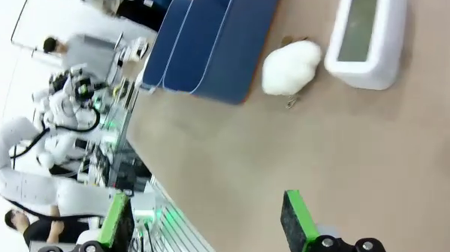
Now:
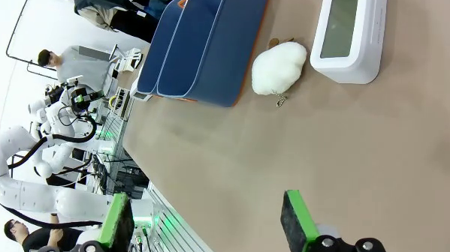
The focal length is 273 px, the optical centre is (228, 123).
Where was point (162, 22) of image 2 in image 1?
[170, 12]
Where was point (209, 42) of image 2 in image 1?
[219, 37]
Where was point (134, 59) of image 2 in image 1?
[139, 49]
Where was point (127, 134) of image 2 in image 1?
[131, 126]
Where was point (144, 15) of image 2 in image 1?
[151, 4]
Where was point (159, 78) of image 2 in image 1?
[166, 72]
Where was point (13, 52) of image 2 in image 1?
[18, 39]
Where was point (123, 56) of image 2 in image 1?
[129, 45]
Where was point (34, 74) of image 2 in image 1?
[39, 61]
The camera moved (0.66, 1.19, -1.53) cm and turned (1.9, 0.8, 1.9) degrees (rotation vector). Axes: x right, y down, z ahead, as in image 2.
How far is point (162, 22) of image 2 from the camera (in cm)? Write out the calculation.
In image 1: (170, 12)
Lens distortion: too large to triangulate
Estimated depth ≈ 77.4 cm
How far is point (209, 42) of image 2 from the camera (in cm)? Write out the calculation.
In image 1: (219, 37)
Lens distortion: small
Corrected for the turn = (219, 37) rotated by (-1.9, -0.8, -1.9) degrees = (213, 47)
Shift in y = 47 - 42 = 5 px, too small to triangulate
Estimated depth ≈ 43.2 cm
